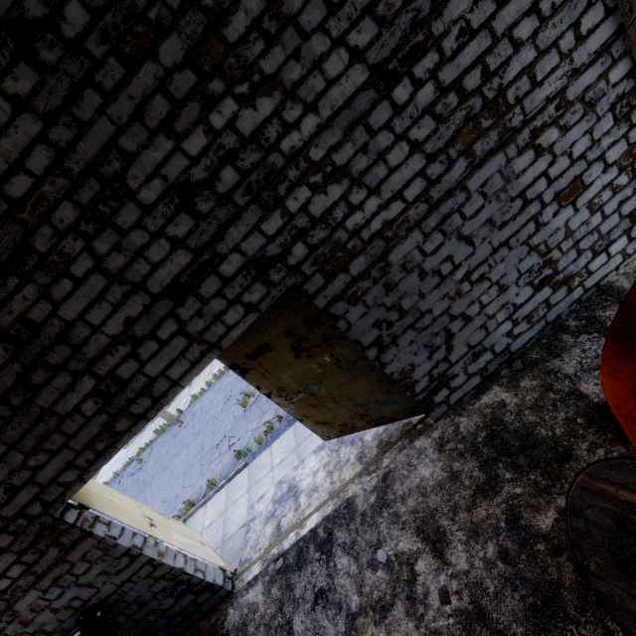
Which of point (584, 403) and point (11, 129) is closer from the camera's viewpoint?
point (11, 129)

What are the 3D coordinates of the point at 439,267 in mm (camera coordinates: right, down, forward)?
(1889, -779, 4934)

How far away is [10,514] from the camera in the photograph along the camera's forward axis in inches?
199

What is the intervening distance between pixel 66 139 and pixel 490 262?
587 centimetres

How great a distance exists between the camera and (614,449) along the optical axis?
4.02 m

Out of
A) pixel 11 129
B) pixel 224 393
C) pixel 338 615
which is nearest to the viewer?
pixel 11 129

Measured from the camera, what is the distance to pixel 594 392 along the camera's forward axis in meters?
4.59

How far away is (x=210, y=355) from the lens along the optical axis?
4.74 metres

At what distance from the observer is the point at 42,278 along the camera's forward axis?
398cm

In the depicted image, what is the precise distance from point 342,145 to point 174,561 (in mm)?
7885

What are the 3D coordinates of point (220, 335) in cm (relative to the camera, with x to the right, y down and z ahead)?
(-143, 25, 466)

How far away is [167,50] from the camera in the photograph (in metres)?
3.44

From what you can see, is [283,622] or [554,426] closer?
[554,426]

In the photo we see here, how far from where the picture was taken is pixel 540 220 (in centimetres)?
496

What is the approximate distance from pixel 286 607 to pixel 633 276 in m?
8.29

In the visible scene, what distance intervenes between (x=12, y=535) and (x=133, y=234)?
215 inches

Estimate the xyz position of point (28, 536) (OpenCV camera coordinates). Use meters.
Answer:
(-4.79, 3.61, 5.26)

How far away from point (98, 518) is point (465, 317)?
7355 millimetres

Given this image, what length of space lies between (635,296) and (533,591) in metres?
3.47

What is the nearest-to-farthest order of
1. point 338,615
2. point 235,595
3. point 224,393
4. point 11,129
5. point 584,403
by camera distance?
point 11,129 < point 584,403 < point 338,615 < point 235,595 < point 224,393

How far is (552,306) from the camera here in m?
5.59

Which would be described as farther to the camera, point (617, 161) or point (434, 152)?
point (617, 161)

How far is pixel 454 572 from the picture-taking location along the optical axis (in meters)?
4.27
